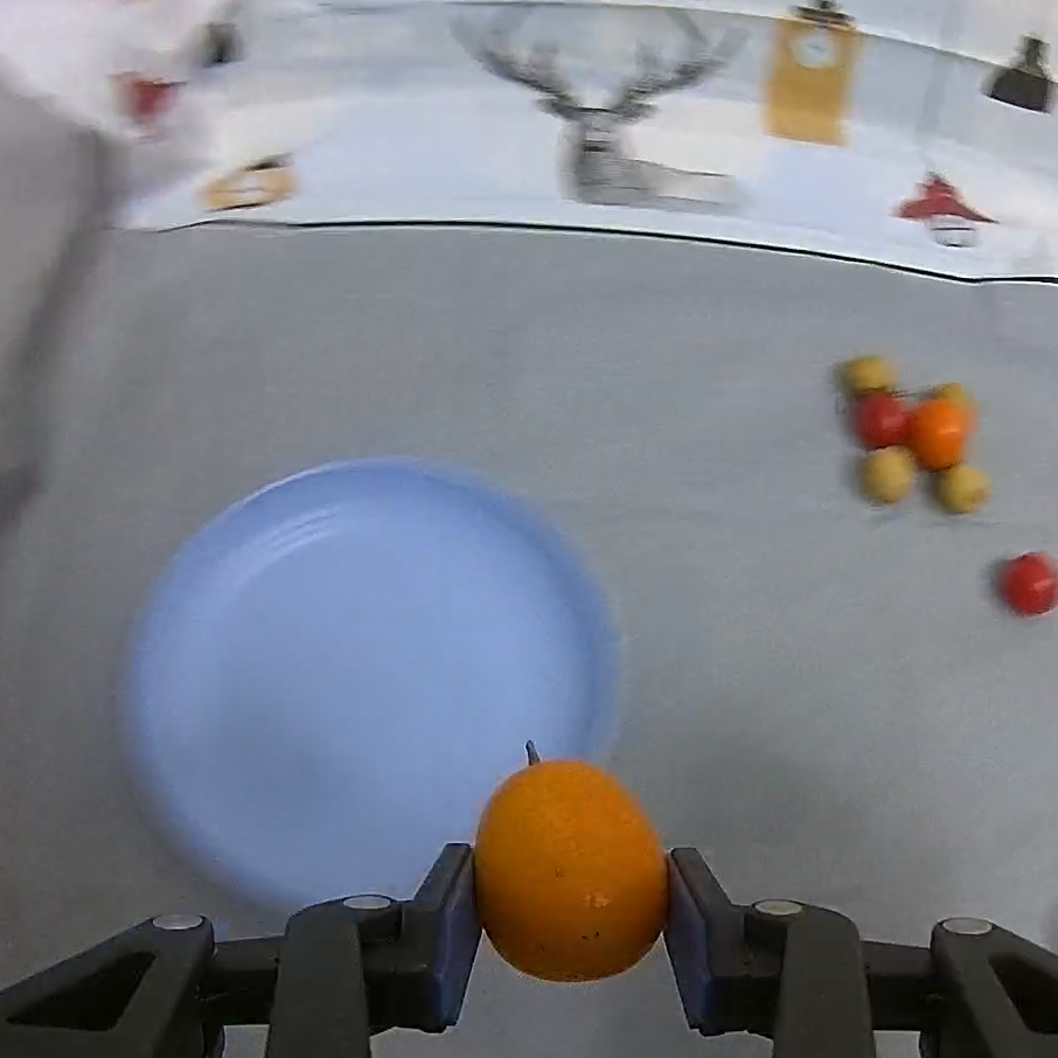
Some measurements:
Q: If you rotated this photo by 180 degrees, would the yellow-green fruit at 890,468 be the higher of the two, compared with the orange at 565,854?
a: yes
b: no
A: b
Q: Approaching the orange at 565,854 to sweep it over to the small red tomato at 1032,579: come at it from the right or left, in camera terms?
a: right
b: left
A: b
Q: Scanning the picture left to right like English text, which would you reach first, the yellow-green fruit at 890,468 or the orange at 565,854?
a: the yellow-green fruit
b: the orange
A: b
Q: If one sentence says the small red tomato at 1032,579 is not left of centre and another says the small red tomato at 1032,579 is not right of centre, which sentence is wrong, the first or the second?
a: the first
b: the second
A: b
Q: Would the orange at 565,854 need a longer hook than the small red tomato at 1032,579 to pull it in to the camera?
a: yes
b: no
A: b
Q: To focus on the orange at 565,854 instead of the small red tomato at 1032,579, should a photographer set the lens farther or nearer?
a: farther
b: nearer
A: b
